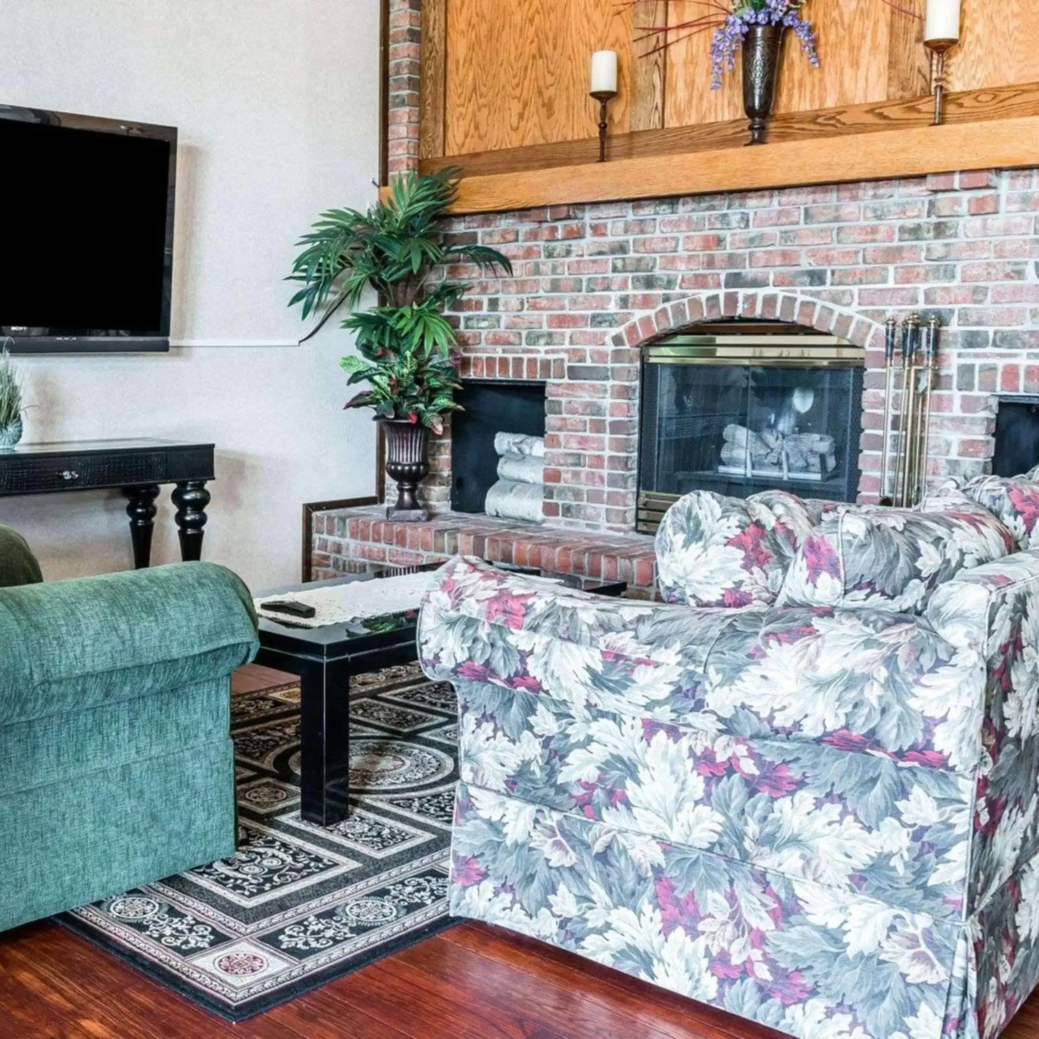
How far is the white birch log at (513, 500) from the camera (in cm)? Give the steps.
Edge pixels: (485, 496), (542, 504)
Real span across the line of sight: about 24.3 cm
Span in the image = sqrt((542 - 485)^2 + (504 - 496)^2) = 58 px
Focal length: about 1300 px
Depth = focal length * real span / span in the image = 1300 * 24.3 / 58 = 544.7 cm
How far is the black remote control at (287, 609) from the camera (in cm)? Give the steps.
Edge pixels: (261, 602), (315, 613)
Real span across the line of sight: about 14.6 cm
Span in the image = sqrt((315 - 261)^2 + (613 - 602)^2) = 55 px
Depth = focal length * real span / span in the image = 1300 * 14.6 / 55 = 345.1 cm
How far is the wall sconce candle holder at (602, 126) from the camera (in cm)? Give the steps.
Edge pixels: (599, 92), (606, 160)
Real span across the line of sight: about 26.4 cm
Span in the image = sqrt((606 - 599)^2 + (160 - 92)^2) = 68 px
Depth = focal length * real span / span in the image = 1300 * 26.4 / 68 = 504.7 cm
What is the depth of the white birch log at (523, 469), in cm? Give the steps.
Edge pixels: (497, 467), (543, 470)
Real span across the line of sight: about 19.9 cm
Span in the image = sqrt((543 - 497)^2 + (470 - 467)^2) = 46 px
Depth = focal length * real span / span in the image = 1300 * 19.9 / 46 = 562.4 cm
